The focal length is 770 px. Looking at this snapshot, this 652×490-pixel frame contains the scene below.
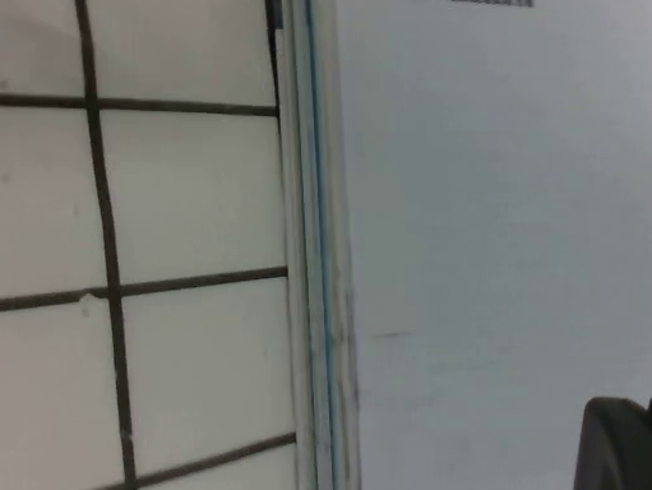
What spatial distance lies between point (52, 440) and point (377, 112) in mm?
158

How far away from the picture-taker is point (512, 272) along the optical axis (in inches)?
11.48

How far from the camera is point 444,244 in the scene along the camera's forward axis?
10.85 inches

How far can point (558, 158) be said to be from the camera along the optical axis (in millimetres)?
313

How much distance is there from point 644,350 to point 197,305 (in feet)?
0.628

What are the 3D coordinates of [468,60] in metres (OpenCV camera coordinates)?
(0.053, -0.069, 0.290)

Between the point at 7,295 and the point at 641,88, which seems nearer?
the point at 7,295

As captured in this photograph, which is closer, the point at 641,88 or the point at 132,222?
the point at 132,222

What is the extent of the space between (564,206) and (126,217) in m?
0.172

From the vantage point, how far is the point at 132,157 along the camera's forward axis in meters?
0.288

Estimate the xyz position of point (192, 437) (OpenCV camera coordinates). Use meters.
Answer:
(-0.051, 0.073, 0.293)

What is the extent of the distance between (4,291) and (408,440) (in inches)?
5.69

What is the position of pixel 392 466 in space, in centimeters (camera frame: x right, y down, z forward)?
(2.2, 7.4, 25.7)

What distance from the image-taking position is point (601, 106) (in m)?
0.331

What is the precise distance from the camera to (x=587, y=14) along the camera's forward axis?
0.331 m

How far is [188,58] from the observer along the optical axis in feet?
0.985

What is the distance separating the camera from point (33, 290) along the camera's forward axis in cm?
26.5

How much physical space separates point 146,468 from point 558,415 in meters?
0.158

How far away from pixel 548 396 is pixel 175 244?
0.508ft

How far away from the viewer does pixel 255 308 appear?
0.310 metres

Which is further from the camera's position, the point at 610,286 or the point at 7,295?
the point at 610,286
